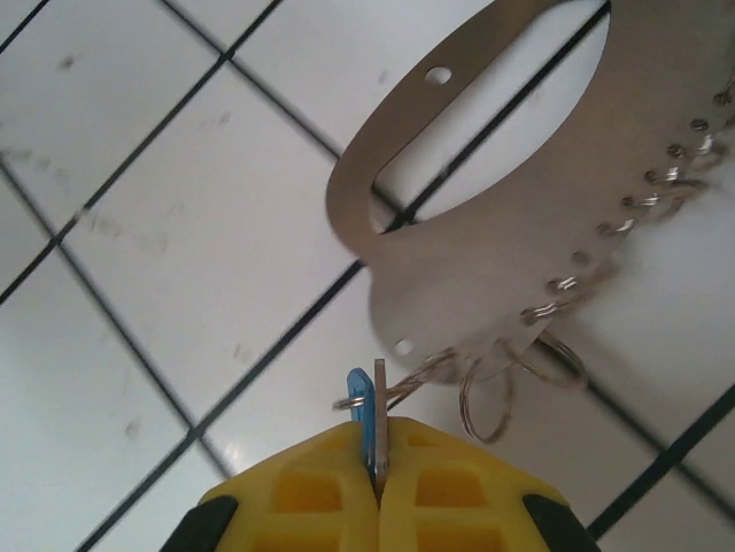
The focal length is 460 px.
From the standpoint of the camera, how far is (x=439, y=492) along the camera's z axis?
2.82 inches

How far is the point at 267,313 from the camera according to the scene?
0.153 metres

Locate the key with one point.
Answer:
[360, 397]

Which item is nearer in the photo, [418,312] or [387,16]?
[418,312]

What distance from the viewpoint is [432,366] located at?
131 mm

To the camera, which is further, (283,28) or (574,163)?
(283,28)

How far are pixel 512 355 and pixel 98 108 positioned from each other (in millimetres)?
189

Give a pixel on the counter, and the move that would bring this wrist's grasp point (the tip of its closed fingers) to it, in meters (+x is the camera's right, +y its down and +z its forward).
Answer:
(138,230), offset (-0.089, -0.053, 0.078)

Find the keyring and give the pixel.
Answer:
(482, 265)

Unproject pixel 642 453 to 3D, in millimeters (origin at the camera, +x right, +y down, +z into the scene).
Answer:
(73, 46, 119)

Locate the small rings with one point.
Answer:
(465, 398)

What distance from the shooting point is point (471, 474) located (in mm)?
70

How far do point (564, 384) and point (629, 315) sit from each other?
27 mm

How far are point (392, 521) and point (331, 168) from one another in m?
0.122

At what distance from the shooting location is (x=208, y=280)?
0.160 meters

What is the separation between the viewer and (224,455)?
0.147m

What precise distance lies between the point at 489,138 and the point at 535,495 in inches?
4.43

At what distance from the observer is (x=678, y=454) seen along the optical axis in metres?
0.117

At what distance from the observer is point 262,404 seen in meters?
0.147

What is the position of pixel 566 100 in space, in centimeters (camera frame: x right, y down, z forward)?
(6.3, -5.6, 14.1)
